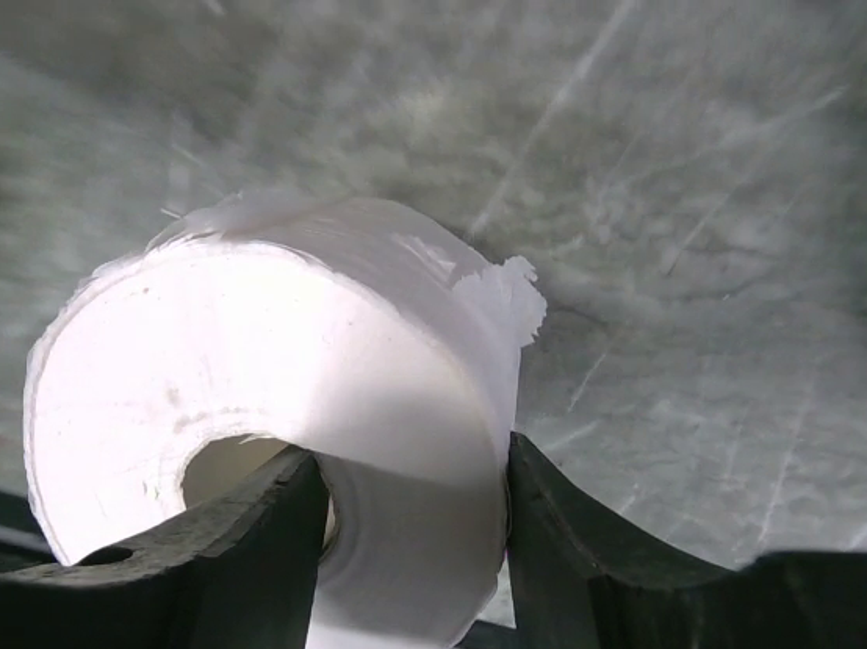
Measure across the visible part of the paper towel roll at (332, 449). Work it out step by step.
True size ≈ 10.4 cm
Opposite edges: (26, 397), (503, 478)
Size in pixels = sqrt((503 - 26)^2 + (478 - 397)^2) = 484 px
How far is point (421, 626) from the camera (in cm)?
13.8
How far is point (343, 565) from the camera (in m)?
0.136
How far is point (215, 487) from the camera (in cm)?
14.0
